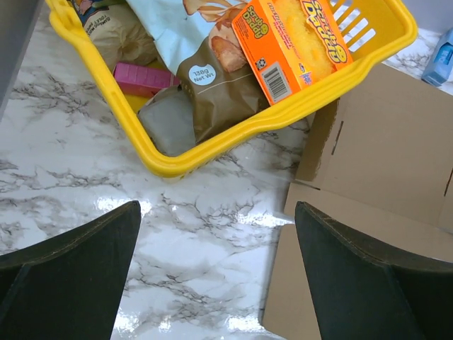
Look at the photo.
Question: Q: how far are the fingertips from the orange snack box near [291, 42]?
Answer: 206mm

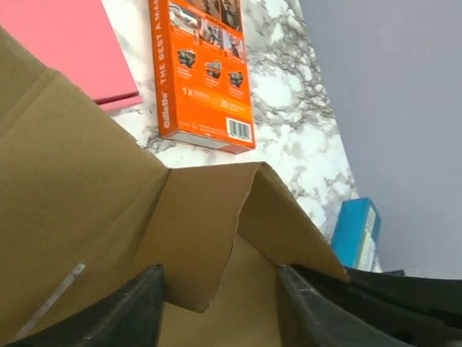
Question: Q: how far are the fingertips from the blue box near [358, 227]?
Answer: 405mm

